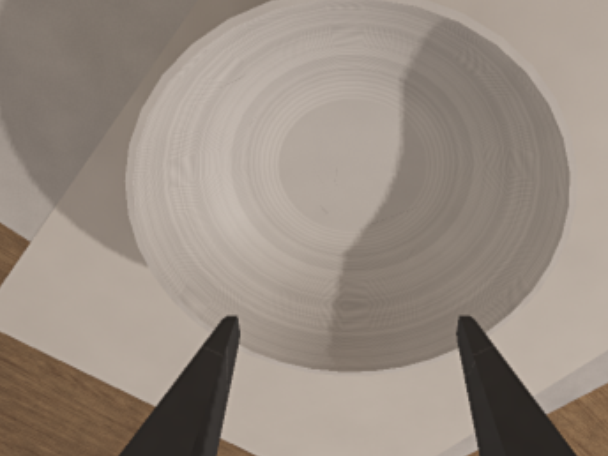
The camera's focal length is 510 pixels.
| larger camera distance the bowl seen at (350, 181) or pixel (418, 38) | The bowl seen at (350, 181). |
| d(the bowl seen at (350, 181), pixel (384, 352)) | 9.2 centimetres. |
| pixel (564, 59) or pixel (23, 357) farther away | Pixel (23, 357). |
| pixel (73, 7) observed depth | 22.9 centimetres. |
| nearer to lens (pixel (384, 352) / pixel (253, 395)) | Pixel (384, 352). |
| pixel (200, 85) depth (from camera) | 21.1 centimetres. |
